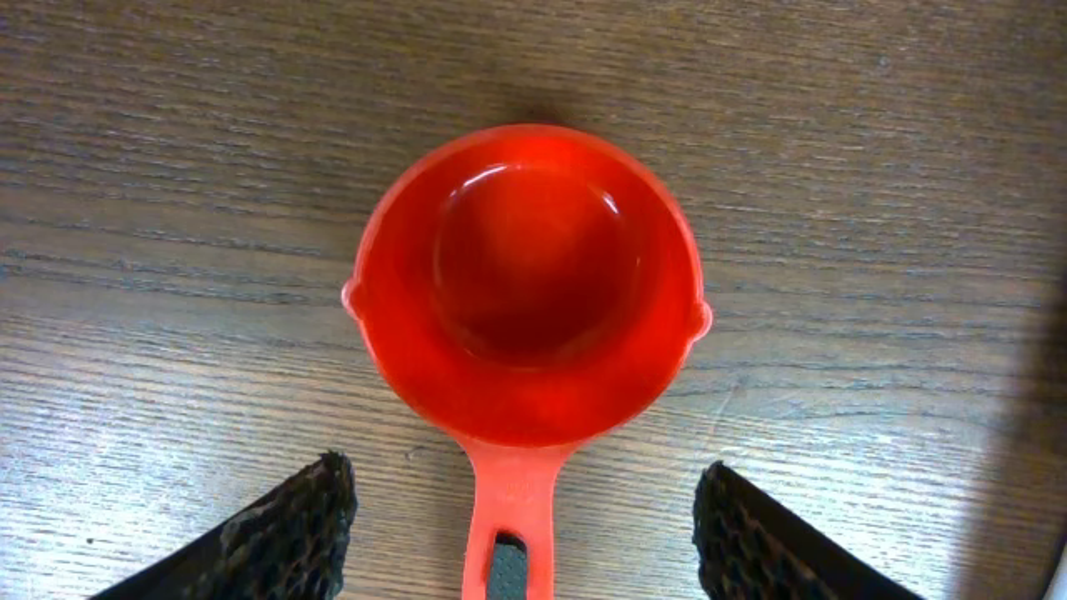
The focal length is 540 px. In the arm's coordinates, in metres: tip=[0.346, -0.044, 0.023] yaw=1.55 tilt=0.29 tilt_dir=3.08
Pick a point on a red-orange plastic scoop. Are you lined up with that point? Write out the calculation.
Red-orange plastic scoop: at (525, 285)
Going straight down, the gripper lands at: (529, 462)
Gap right in the picture ~ -0.001 m
Gap up in the picture ~ 0.033 m
Picture right, in the arm's axes = (cos(yaw), sin(yaw)) = (cos(1.55), sin(1.55)) = (0.021, 1.000)
Picture up, in the arm's axes = (-sin(yaw), cos(yaw)) = (-1.000, 0.021)
Move = gap right * picture right + gap up * picture up = -0.001 * (0.021, 1.000) + 0.033 * (-1.000, 0.021) = (-0.033, 0.000) m
Target = tip + move = (0.346, -0.044) + (-0.033, 0.000) = (0.313, -0.044) m
Distance to move = sqrt((-0.033)**2 + 0.000**2) = 0.033 m
Lined up (within 0.02 m)? 0.033 >= 0.02, so no
